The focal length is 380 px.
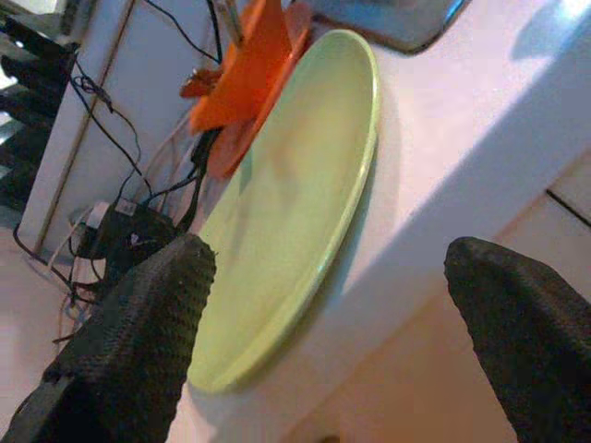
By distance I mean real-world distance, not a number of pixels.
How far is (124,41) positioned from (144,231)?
0.289 metres

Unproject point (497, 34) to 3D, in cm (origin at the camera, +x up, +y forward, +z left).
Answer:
(7.4, 14.0, -7.7)

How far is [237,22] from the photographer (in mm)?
284

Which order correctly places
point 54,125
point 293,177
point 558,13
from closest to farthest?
point 558,13 < point 293,177 < point 54,125

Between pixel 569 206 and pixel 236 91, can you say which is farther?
pixel 236 91

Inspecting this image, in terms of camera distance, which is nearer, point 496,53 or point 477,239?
point 477,239

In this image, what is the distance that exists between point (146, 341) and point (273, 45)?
0.343m

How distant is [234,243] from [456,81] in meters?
0.192

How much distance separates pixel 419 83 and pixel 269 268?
123 millimetres

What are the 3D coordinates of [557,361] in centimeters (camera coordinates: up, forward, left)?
(-2.3, 6.1, -4.3)

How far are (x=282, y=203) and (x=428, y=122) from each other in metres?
0.109

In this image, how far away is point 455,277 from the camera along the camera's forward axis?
0.317ft

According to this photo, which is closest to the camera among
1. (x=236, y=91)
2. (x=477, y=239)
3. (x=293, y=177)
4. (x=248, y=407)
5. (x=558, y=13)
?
(x=477, y=239)

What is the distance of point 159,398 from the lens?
70 millimetres

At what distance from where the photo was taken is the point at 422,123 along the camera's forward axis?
15.6 cm

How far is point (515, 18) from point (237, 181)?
0.249m

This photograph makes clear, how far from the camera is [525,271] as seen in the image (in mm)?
74

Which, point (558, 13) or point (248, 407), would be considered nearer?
point (558, 13)

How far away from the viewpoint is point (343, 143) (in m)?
0.185

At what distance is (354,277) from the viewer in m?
0.151

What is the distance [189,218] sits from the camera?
0.518 m

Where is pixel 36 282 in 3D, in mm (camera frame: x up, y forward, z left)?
(-104, 672, 474)

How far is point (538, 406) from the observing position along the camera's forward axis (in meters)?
0.067
